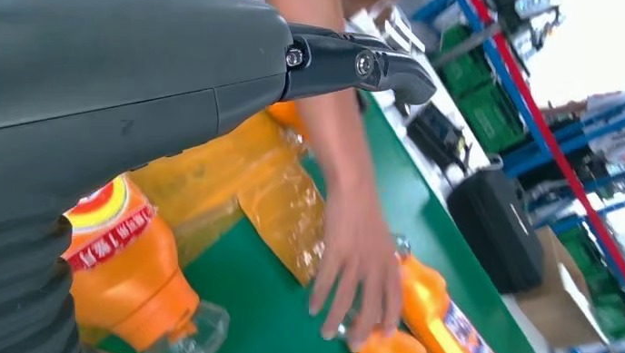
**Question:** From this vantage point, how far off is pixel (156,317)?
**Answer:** About 246mm

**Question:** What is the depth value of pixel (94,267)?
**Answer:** About 230mm

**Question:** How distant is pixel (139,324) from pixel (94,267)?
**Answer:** About 44mm

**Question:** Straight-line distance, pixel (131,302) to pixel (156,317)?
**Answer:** About 18mm

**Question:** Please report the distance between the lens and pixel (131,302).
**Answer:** About 238mm

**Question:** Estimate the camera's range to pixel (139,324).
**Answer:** About 242mm

